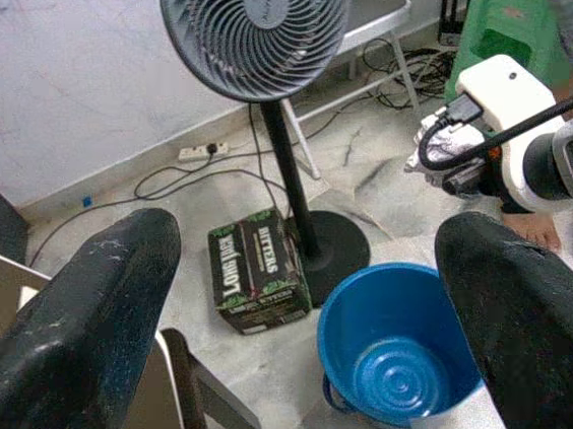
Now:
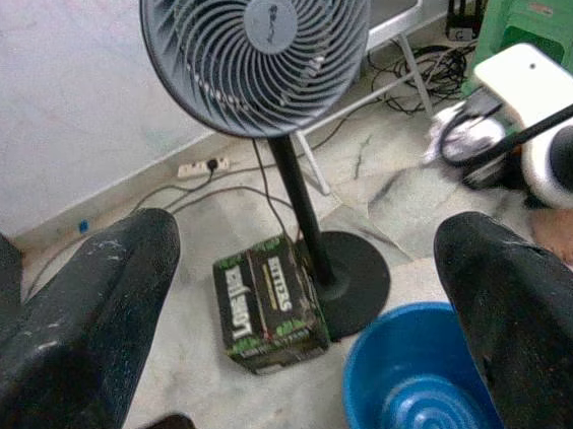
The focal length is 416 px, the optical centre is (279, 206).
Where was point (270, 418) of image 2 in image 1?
[254, 372]
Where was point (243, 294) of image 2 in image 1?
[234, 259]
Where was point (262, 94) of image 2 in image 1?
[258, 65]
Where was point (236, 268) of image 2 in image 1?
[229, 236]
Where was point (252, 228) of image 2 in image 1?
[246, 206]
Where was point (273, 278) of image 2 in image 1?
[262, 245]
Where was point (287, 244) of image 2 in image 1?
[276, 216]
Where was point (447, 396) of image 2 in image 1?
[414, 355]
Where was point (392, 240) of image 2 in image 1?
[375, 221]
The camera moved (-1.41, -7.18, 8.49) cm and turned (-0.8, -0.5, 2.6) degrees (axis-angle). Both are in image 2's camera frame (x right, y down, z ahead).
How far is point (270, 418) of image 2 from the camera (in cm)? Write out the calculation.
In image 1: (254, 372)
Lens distortion: small
Corrected for the turn = (254, 372) rotated by (0.8, 0.5, -2.6) degrees = (265, 366)
Shift in y = 366 - 418 = -52 px
Pixels from centre = 366 - 206 = 160 px
Depth = (focal length * move down - pixels from centre * move ahead) / shift = (416 * (-7.18) - 160 * 8.49) / (-52) = (-2986.88 - 1358.4) / (-52) = -4345.28 / (-52) = 83.6 cm
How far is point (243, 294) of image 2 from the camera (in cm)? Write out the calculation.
In image 1: (234, 259)
Lens distortion: small
Corrected for the turn = (234, 259) rotated by (0.8, 0.5, -2.6) degrees = (240, 255)
Shift in y = 255 - 294 = -39 px
Pixels from centre = 255 - 206 = 49 px
Depth = (focal length * move down - pixels from centre * move ahead) / shift = (416 * (-7.18) - 49 * 8.49) / (-39) = (-2986.88 - 416.01) / (-39) = -3402.89 / (-39) = 87.3 cm
